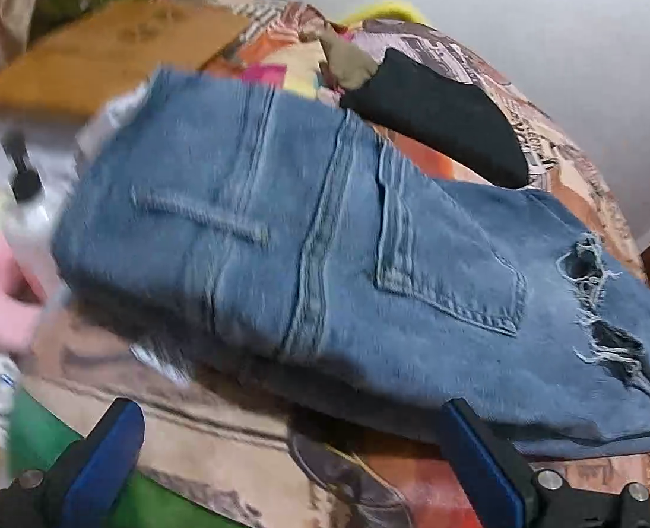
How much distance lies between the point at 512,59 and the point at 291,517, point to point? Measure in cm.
~185.3 cm

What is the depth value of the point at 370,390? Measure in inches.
Maybe 5.2 in.

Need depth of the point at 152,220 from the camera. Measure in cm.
13.3 cm, roughly.

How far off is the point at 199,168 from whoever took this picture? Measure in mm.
Around 155 mm.

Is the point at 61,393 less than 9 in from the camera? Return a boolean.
true

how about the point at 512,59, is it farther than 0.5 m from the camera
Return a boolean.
true

